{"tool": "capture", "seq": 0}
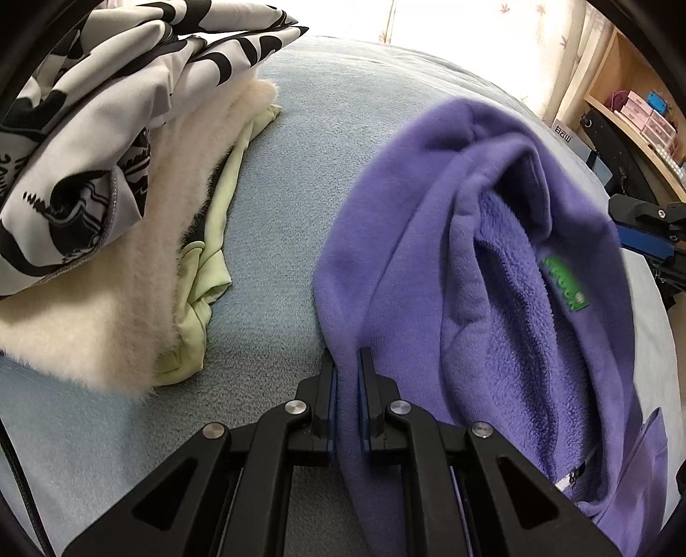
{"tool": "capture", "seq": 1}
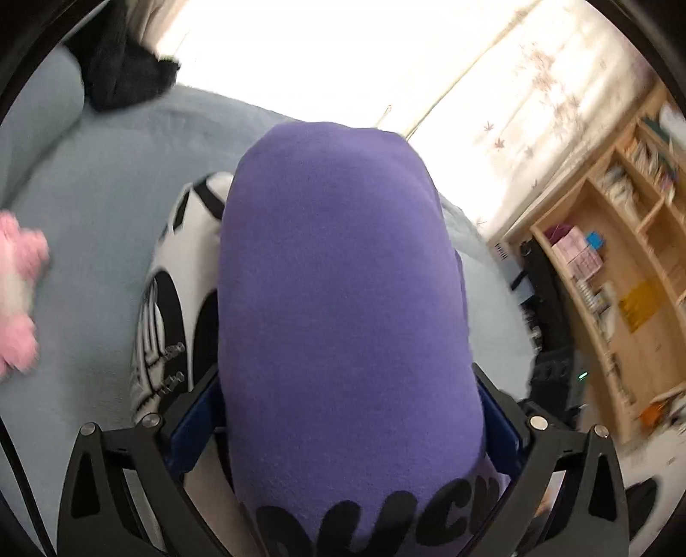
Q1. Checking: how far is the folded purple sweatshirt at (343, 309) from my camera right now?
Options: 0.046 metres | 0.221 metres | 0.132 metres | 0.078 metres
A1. 0.078 metres

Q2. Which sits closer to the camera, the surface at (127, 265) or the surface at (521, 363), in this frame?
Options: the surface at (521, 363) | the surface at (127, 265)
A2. the surface at (127, 265)

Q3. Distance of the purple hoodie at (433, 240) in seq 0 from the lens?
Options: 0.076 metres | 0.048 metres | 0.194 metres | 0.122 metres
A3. 0.122 metres

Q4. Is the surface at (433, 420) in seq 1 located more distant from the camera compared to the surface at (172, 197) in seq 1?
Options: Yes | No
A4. No

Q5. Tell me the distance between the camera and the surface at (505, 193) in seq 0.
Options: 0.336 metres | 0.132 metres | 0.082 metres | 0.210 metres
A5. 0.132 metres

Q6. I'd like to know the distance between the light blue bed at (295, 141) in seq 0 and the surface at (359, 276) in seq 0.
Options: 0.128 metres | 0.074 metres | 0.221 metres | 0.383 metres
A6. 0.128 metres

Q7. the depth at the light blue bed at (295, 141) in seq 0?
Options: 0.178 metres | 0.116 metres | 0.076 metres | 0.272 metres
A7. 0.178 metres

